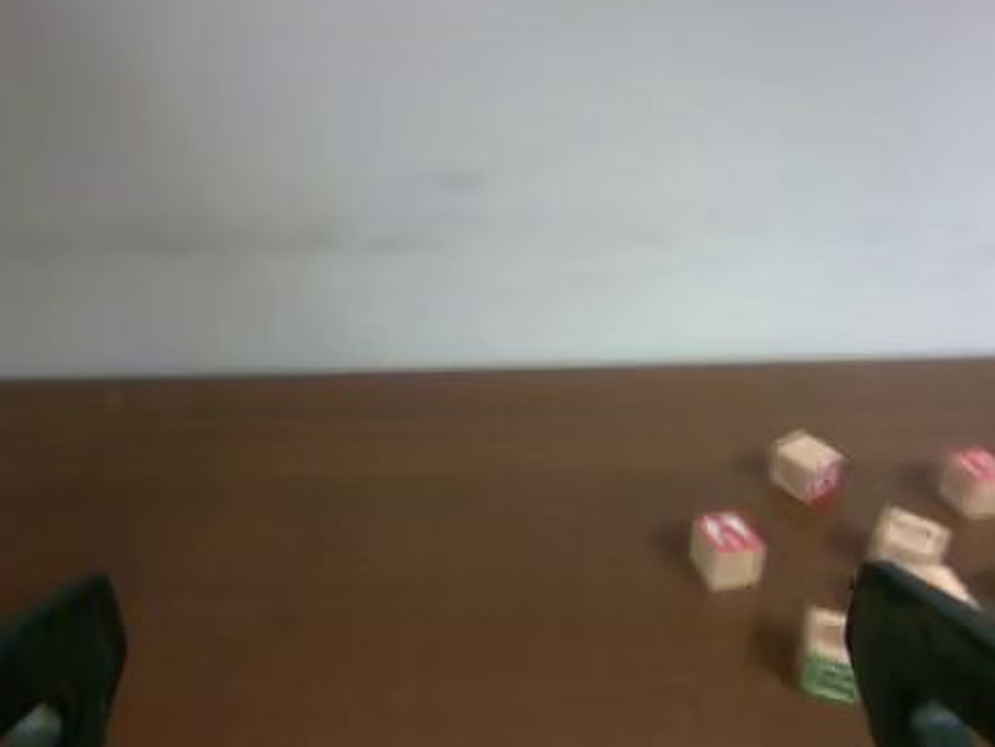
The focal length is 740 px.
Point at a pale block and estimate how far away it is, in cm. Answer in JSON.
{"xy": [729, 549], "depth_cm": 43.0}
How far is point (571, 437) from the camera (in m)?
0.58
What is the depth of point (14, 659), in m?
0.07
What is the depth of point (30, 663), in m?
0.08
